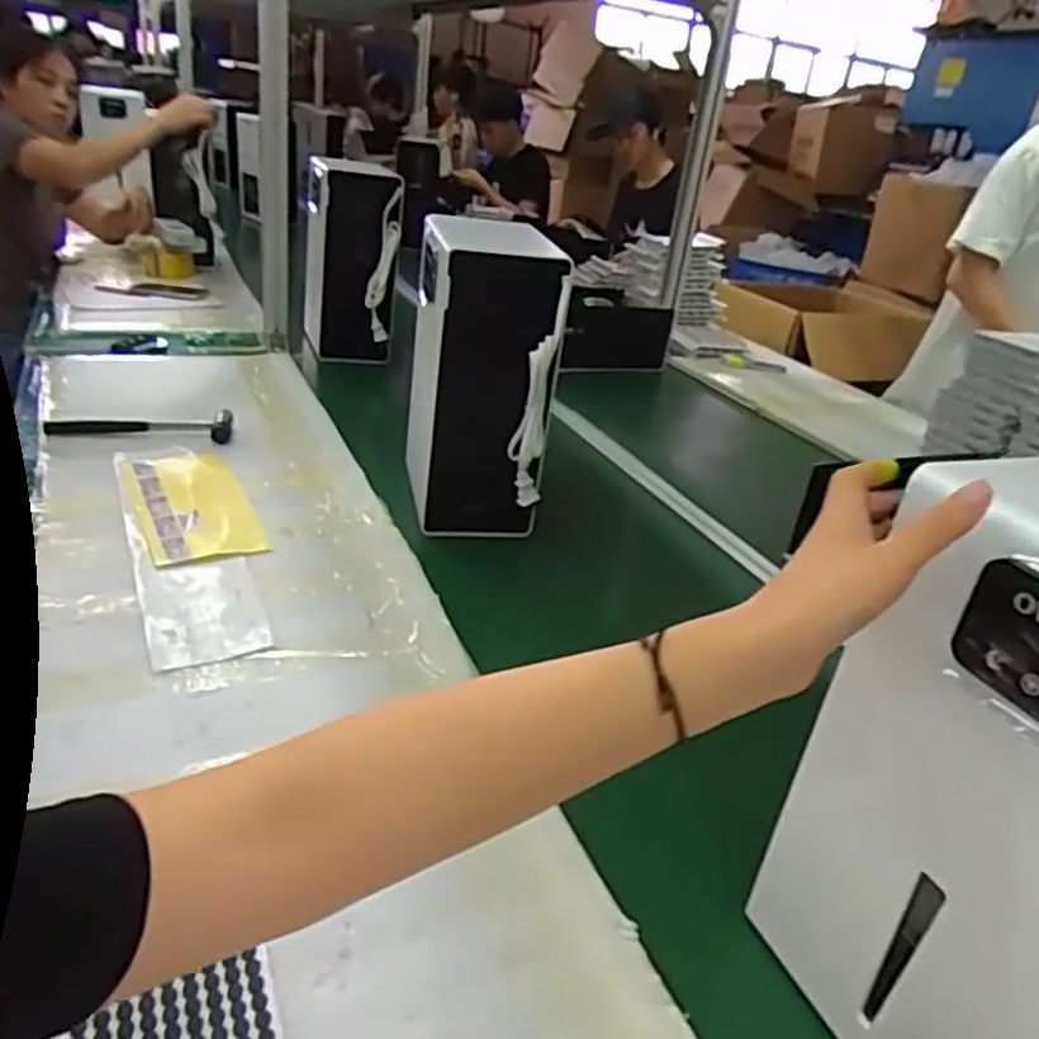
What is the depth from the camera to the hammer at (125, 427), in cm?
116.2
